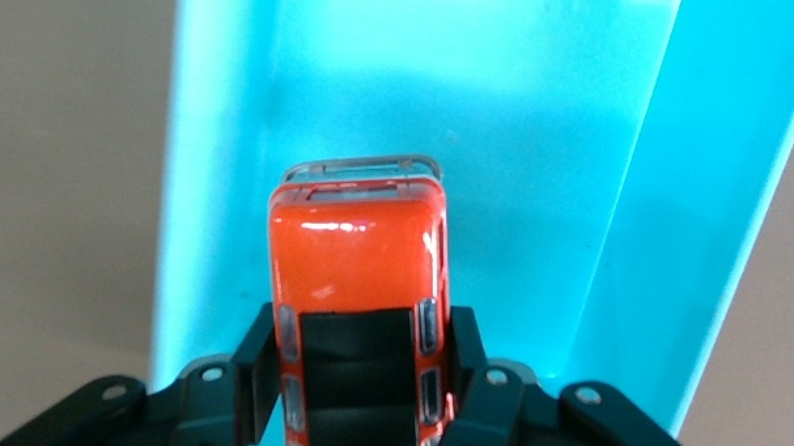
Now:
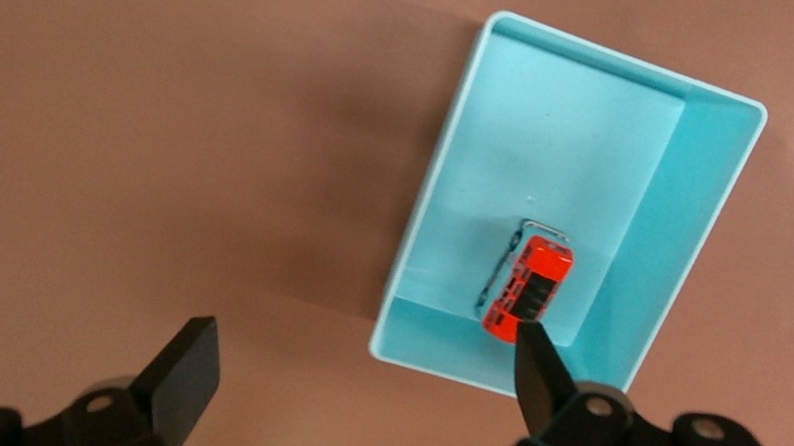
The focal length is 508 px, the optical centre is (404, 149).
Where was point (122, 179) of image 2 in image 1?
out of view
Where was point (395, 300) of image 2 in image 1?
hidden
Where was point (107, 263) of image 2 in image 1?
out of view
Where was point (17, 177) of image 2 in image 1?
out of view
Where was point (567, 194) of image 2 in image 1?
[510, 118]
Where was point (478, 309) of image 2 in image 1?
hidden
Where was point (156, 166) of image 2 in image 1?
out of view
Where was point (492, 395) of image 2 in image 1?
out of view
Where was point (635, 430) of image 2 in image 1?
on the gripper
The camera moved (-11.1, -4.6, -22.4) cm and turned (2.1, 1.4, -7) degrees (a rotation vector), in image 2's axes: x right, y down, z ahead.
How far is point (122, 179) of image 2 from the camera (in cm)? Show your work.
Same point in image 1: out of view, so can't triangulate
Estimated depth ≈ 51.6 cm
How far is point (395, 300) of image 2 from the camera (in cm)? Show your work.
Same point in image 1: hidden, so can't triangulate
Estimated depth ≈ 53.8 cm
